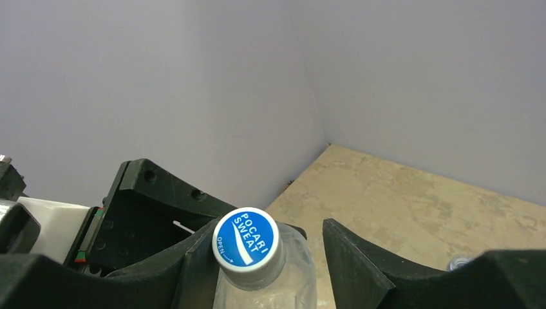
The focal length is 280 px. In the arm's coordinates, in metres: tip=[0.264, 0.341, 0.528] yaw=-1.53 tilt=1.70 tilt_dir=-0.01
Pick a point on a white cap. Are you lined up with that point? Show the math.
White cap: at (247, 244)
Where the gripper would land if lowered vertically: (291, 259)
Error right in the picture ≈ -0.005 m
Error up in the picture ≈ -0.024 m, after correcting for the viewing angle (in raw pixels, the point is above the landing spot)
Picture right, in the arm's axes = (cos(yaw), sin(yaw)) = (cos(-1.53), sin(-1.53)) = (0.041, -0.999)
Picture up, in the arm's axes = (-sin(yaw), cos(yaw)) = (0.999, 0.041)
Move = error right × picture right + error up × picture up = -0.005 × (0.041, -0.999) + (-0.024) × (0.999, 0.041) = (-0.024, 0.004) m
Goal = tip + move = (0.264, 0.341) + (-0.024, 0.004) = (0.240, 0.345) m
Distance to move = √((-0.024)² + 0.004²) = 0.024 m
Lined up (within 0.02 m)? 0.024 ≥ 0.02, so no
